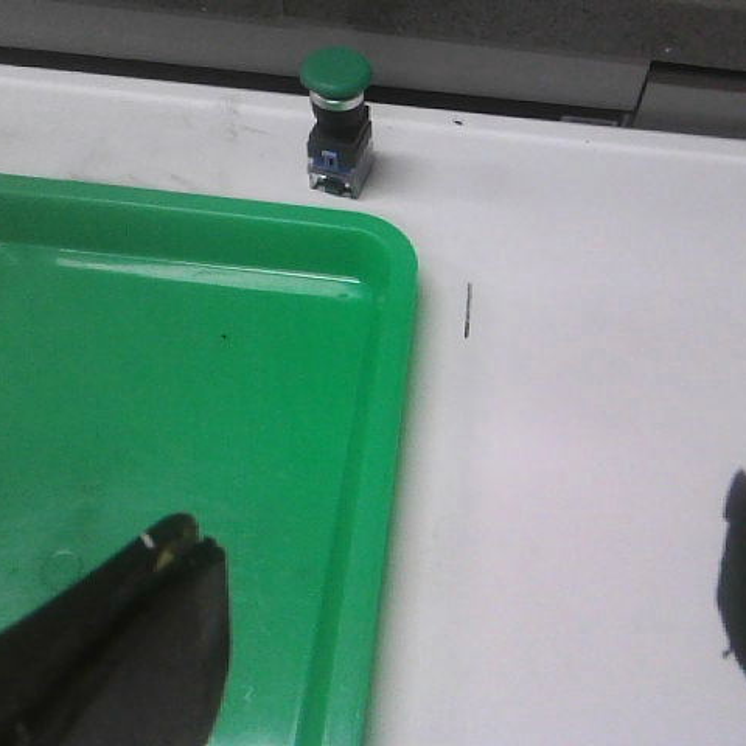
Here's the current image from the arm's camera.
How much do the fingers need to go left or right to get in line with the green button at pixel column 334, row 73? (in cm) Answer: left: 6.7 cm
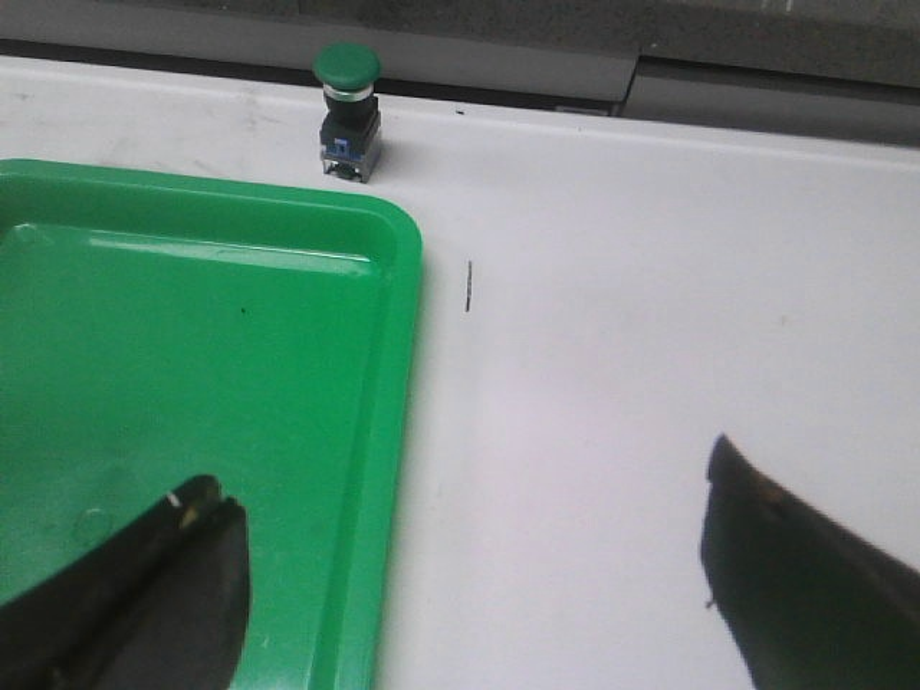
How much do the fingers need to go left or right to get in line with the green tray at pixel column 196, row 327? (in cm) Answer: left: 14.3 cm
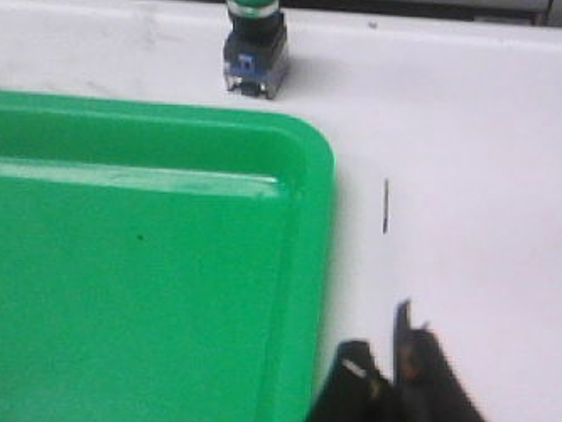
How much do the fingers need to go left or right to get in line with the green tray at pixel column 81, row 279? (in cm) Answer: left: 14.5 cm
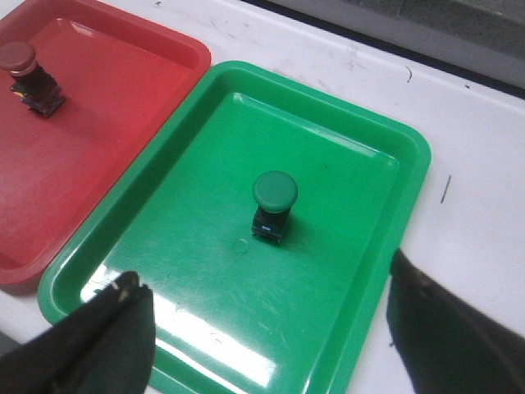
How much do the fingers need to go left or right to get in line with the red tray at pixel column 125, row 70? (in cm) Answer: left: 16.9 cm
